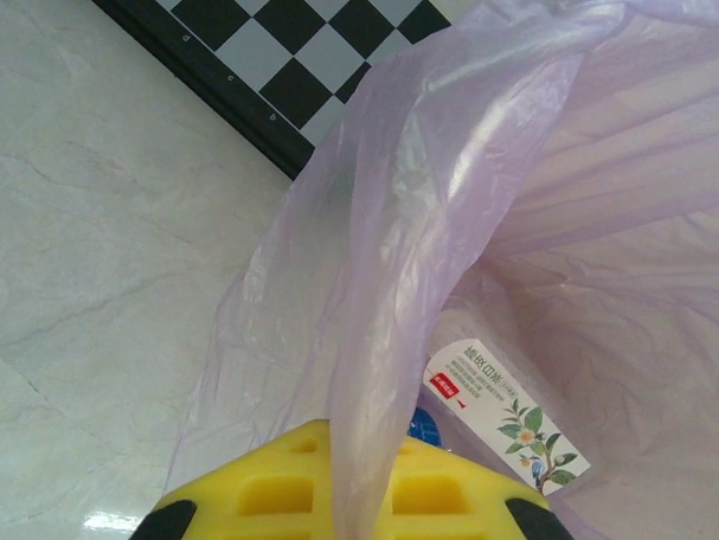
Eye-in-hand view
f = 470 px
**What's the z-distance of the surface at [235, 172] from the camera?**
36.0 centimetres or so.

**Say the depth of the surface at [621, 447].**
Close to 27.8 centimetres.

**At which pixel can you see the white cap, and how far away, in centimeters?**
I don't see a white cap.

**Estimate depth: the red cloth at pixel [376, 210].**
This image doesn't seem to have a red cloth in it.

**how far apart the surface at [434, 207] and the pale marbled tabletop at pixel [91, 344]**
It comes to 32.1 centimetres.

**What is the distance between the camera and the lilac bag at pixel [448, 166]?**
Looks like 8.0 centimetres.

